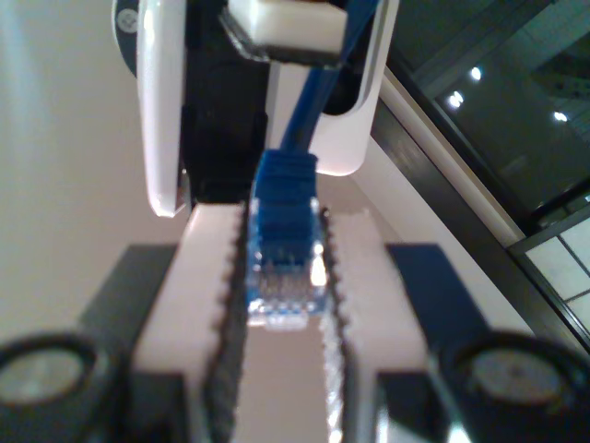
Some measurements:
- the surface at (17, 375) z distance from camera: 6.7 cm
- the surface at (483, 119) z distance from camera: 229.4 cm
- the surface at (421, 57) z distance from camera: 225.3 cm
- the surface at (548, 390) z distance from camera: 6.9 cm
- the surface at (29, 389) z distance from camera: 6.6 cm
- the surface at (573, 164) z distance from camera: 222.5 cm
